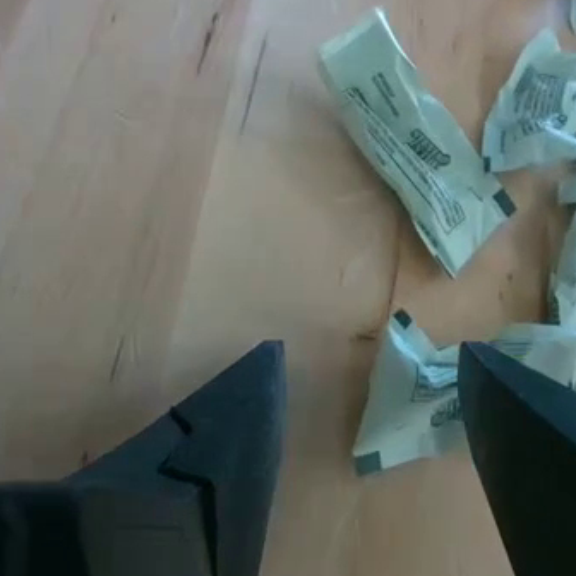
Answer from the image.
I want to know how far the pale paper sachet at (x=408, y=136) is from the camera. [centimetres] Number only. 13.3
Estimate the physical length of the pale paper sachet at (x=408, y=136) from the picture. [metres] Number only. 0.059
